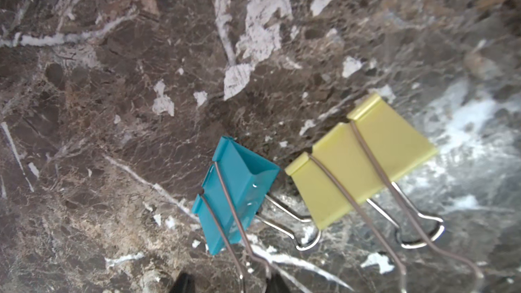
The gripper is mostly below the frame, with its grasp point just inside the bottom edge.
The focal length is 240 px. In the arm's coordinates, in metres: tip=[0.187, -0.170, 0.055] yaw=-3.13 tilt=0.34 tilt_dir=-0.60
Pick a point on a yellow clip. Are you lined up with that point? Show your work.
Yellow clip: pixel (402, 149)
Spot straight below the gripper: (252, 220)
Gap right in the picture ≈ 0.060 m
Gap up in the picture ≈ 0.051 m
Picture right, in the arm's axes = (cos(yaw), sin(yaw)) = (cos(-3.13), sin(-3.13)) = (-1.000, -0.012)
Picture up, in the arm's axes = (-sin(yaw), cos(yaw)) = (0.012, -1.000)
Move = gap right × picture right + gap up × picture up = 0.060 × (-1.000, -0.012) + 0.051 × (0.012, -1.000) = (-0.059, -0.052) m
New position = tip + move = (0.187, -0.170) + (-0.059, -0.052) = (0.128, -0.222) m
Distance to move = √((-0.059)² + (-0.052)²) = 0.079 m
Lined up (within 0.02 m)? 0.079 ≥ 0.02, so no
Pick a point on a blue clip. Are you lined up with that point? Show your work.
Blue clip: pixel (245, 188)
Spot straight below the gripper: (252, 220)
Gap right in the picture ≈ 0.000 m
Gap up in the picture ≈ 0.030 m
Picture right, in the arm's axes = (cos(yaw), sin(yaw)) = (cos(-3.13), sin(-3.13)) = (-1.000, -0.012)
Picture up, in the arm's axes = (-sin(yaw), cos(yaw)) = (0.012, -1.000)
Move = gap right × picture right + gap up × picture up = 0.000 × (-1.000, -0.012) + 0.030 × (0.012, -1.000) = (0.000, -0.030) m
New position = tip + move = (0.187, -0.170) + (0.000, -0.030) = (0.187, -0.200) m
Distance to move = √(0.000² + (-0.030)²) = 0.030 m
Lined up (within 0.02 m)? 0.030 ≥ 0.02, so no
